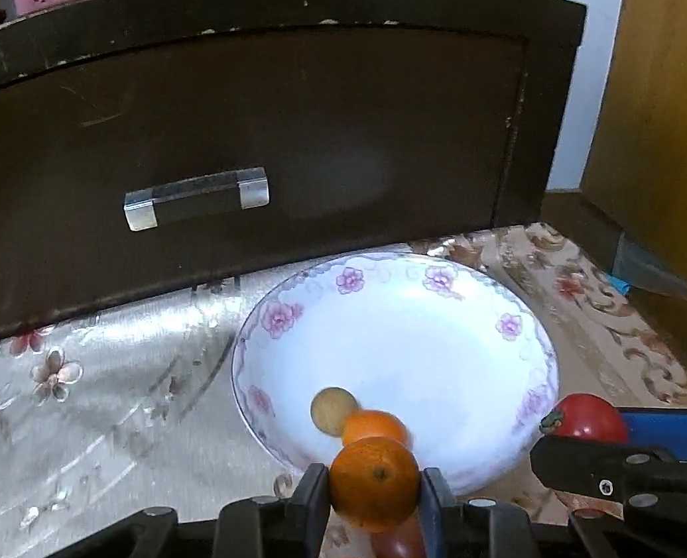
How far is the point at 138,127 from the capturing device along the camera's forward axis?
0.889 feet

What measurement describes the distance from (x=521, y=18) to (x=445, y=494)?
0.31m

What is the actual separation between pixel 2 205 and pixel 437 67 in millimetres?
295

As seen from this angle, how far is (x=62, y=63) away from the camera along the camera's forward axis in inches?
9.01

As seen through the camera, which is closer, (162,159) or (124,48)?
(124,48)

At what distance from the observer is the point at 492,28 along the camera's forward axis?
29.2cm

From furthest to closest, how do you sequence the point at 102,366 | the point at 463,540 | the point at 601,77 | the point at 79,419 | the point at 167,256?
the point at 601,77, the point at 167,256, the point at 102,366, the point at 79,419, the point at 463,540

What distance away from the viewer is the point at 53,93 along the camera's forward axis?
0.24 meters

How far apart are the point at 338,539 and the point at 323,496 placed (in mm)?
116

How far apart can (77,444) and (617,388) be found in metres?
0.35

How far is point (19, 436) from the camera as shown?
257 mm

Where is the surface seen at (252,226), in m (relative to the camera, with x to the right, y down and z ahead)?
(-0.062, -0.037, 0.336)

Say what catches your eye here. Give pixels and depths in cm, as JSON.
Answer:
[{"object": "metal handle", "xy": [197, 207], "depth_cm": 29.8}, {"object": "white flowered bowl", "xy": [459, 340], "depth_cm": 31.0}, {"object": "small tan fruit", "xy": [332, 409], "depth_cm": 24.7}, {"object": "dark red fruit", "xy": [401, 550], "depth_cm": 18.5}, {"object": "orange mandarin", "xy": [374, 484], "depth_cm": 13.4}]

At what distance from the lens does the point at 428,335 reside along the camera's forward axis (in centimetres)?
31.4

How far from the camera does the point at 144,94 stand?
0.855 feet

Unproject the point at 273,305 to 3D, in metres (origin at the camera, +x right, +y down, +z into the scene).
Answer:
(-0.044, 0.016, 0.308)

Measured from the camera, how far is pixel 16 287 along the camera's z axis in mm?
295

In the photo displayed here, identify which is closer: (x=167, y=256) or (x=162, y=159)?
(x=162, y=159)
